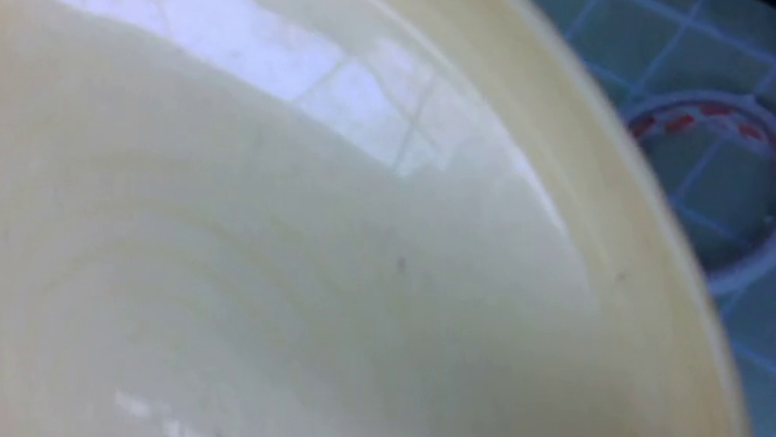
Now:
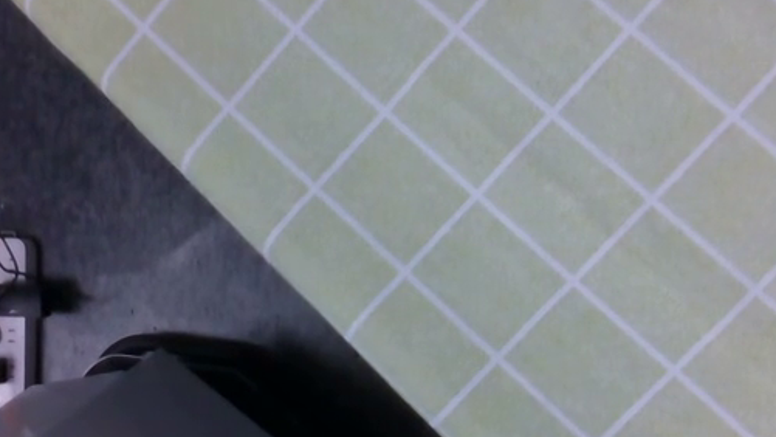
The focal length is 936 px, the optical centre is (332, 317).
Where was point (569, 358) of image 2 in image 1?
out of view
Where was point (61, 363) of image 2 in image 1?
out of view
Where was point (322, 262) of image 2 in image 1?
out of view
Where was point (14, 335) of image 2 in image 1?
out of view
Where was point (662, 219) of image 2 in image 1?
out of view
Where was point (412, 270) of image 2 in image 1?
out of view
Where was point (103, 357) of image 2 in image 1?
out of view
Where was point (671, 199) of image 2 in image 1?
out of view
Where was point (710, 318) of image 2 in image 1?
out of view
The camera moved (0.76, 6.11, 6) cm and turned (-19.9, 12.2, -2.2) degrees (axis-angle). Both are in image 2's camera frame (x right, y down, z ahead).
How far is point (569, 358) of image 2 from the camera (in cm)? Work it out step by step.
In image 1: out of view, so can't triangulate
Depth ≈ 35.7 cm
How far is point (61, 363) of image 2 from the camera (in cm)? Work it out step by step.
In image 1: out of view, so can't triangulate
Depth ≈ 116.6 cm
